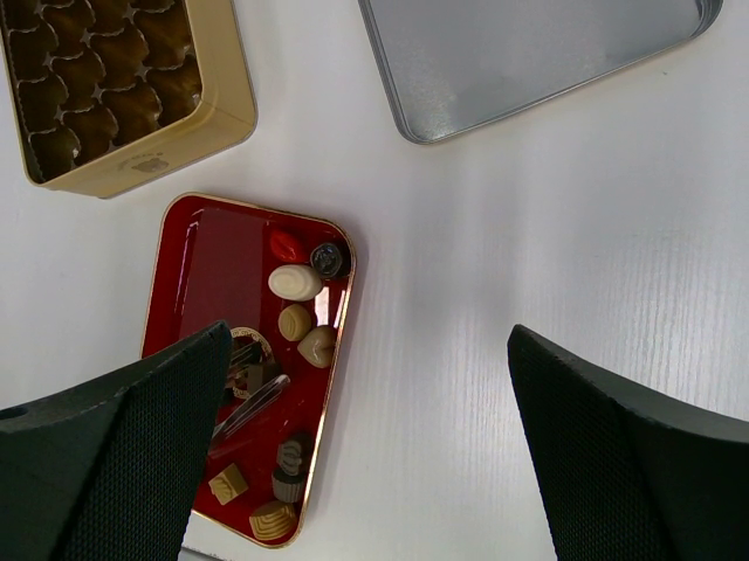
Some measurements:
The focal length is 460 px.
Is the gold box located at x=136, y=87 neither right of the centre nor in the exact middle of the photo? -> yes
If the camera rolled a full turn around its lens axis, which side of the image would the red tray located at x=217, y=260 be on, left or right? -> left
